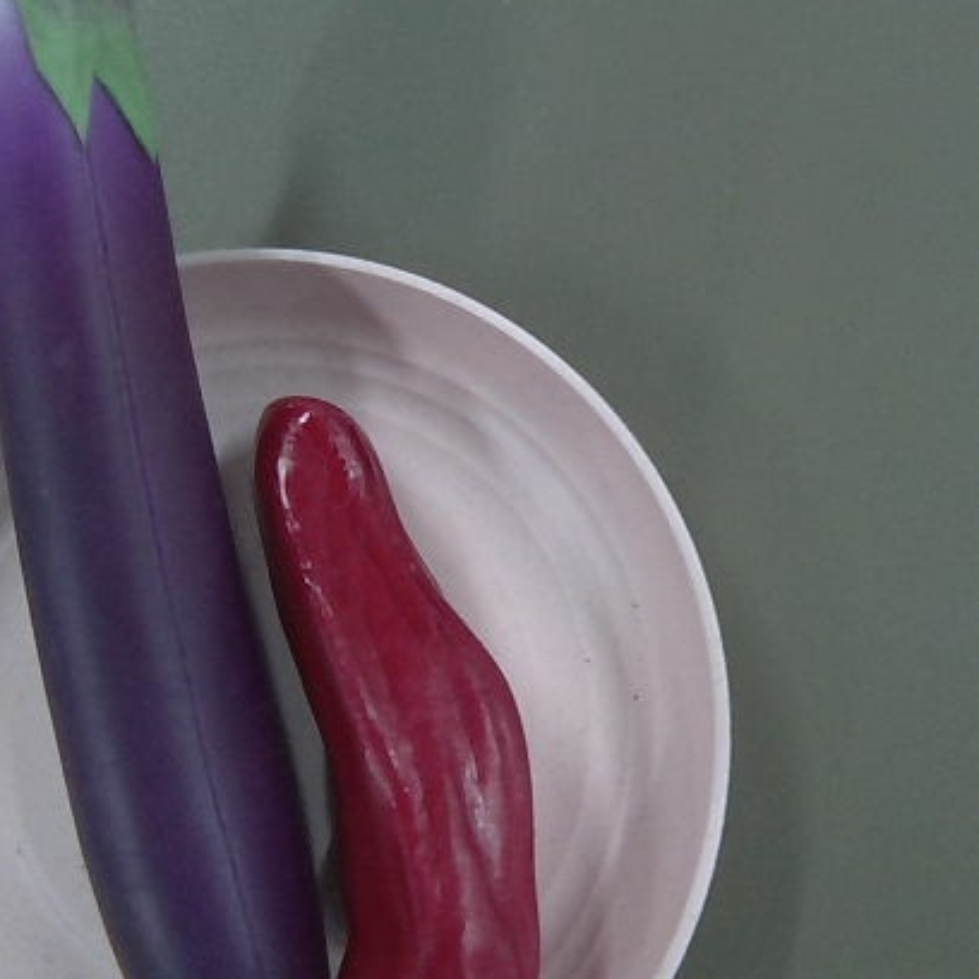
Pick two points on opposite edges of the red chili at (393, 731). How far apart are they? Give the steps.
Actual size: about 3.8 cm
Opposite edges: (324, 742), (516, 712)
Apparent size = sqrt((516 - 324)^2 + (742 - 712)^2) = 194 px
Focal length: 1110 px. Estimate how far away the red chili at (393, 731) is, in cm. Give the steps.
Depth = focal length * actual size / apparent size = 1110 * 3.8 / 194 = 21.7 cm
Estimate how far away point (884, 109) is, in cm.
26.8
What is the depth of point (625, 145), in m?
0.271
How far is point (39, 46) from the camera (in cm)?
20.2
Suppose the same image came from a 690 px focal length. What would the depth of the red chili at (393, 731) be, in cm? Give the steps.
Depth = focal length * actual size / apparent size = 690 * 3.8 / 194 = 13.5 cm
